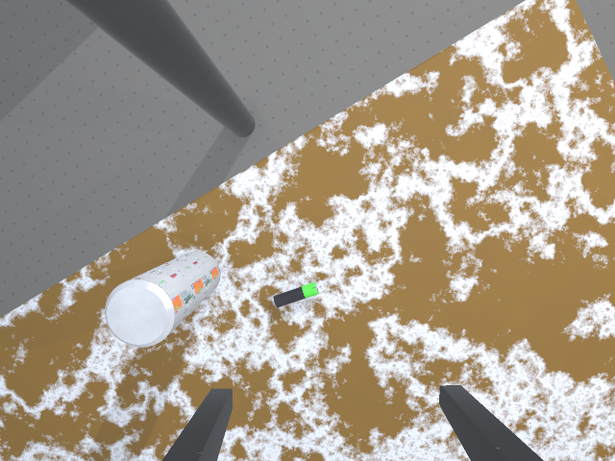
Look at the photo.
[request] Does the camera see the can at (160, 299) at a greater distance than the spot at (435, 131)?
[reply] No.
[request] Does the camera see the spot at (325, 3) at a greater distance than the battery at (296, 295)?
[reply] Yes.
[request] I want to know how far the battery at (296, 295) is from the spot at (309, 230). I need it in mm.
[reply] I get 75 mm.
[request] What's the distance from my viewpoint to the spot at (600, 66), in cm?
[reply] Roughly 34.7 cm from the viewpoint.
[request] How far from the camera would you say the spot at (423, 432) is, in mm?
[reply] About 394 mm from the camera.
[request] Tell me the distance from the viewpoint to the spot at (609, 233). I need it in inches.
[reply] I'd say 14.4 in.
